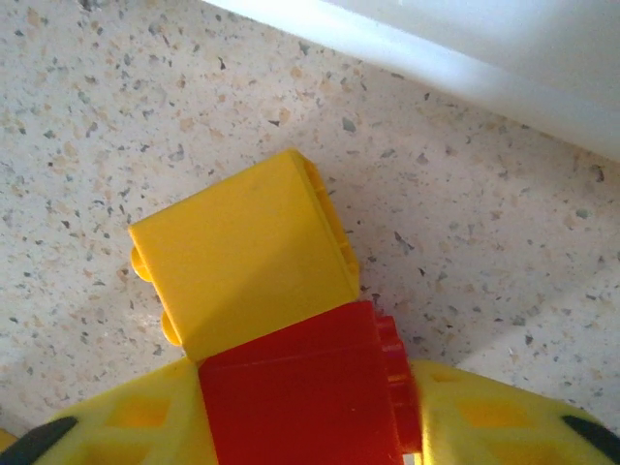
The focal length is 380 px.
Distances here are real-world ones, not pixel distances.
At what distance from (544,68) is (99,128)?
11.1cm

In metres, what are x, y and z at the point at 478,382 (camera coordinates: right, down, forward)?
(0.033, 0.029, 0.075)

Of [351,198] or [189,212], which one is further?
[351,198]

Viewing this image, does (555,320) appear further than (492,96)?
Yes

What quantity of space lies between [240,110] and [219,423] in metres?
0.077

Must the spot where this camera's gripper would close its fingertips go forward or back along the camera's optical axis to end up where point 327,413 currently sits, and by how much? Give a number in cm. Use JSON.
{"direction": "back", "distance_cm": 1.7}

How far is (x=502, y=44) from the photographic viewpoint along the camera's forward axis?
0.062 m

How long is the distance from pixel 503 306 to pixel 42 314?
0.448 feet

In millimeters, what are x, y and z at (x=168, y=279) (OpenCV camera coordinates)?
(-29, 9, 77)

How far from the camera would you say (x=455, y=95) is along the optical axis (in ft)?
0.236

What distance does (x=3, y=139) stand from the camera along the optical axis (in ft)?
0.371

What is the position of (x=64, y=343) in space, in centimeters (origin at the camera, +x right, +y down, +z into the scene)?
(-7.7, 3.4, 11.8)

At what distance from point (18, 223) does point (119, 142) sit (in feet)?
0.138

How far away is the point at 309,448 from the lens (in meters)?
0.077

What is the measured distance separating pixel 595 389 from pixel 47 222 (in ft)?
0.533

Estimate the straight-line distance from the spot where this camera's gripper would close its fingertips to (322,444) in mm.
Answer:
18

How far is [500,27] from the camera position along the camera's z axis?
60mm

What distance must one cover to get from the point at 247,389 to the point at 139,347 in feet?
0.179

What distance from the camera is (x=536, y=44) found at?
60 millimetres

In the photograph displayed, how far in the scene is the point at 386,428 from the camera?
7.6 cm

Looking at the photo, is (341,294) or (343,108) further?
(343,108)

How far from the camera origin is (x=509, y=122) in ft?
0.313

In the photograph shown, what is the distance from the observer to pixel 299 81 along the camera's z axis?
0.331 ft

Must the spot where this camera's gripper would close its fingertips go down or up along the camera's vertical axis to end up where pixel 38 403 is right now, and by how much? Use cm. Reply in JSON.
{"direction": "down", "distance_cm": 1.9}

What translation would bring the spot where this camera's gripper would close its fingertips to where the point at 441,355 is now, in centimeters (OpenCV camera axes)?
(3.4, -0.2, 1.1)
